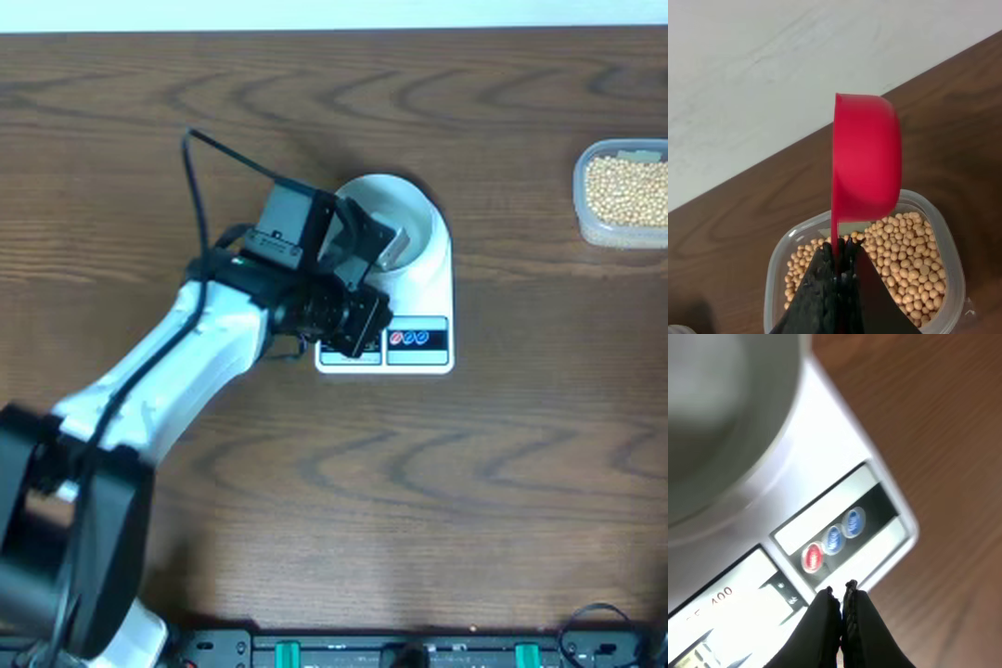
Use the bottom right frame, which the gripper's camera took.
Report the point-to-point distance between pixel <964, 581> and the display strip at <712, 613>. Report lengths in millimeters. 167 mm
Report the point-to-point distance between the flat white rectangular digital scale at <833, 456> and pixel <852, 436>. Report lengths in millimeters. 16 mm
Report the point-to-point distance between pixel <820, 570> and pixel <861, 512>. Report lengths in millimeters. 38 mm
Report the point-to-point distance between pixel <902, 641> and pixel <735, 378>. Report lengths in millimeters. 177 mm
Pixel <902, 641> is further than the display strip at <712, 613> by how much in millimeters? 56 mm
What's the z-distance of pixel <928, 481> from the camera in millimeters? 207 mm
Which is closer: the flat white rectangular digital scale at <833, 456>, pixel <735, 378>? pixel <735, 378>
